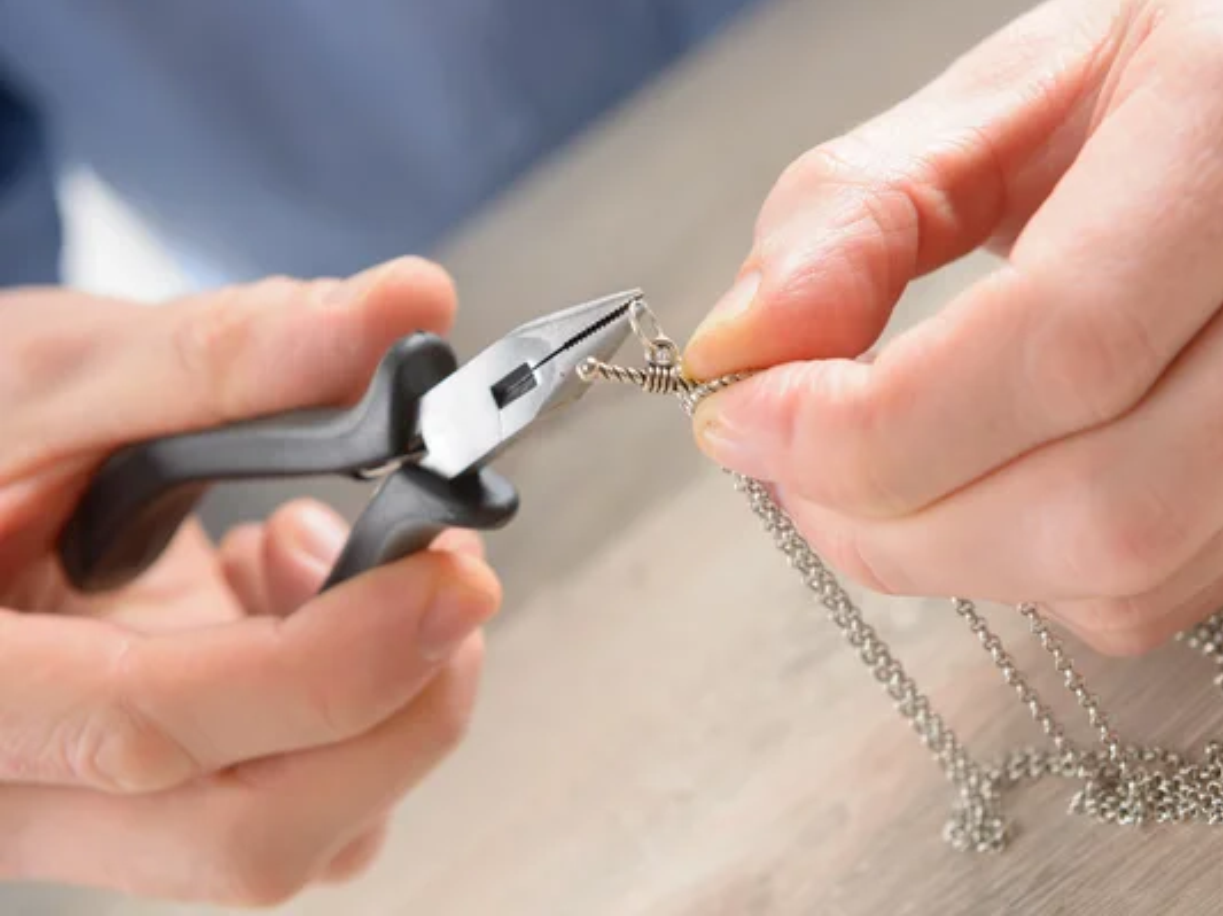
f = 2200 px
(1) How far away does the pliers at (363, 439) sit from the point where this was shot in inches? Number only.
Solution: 15.0
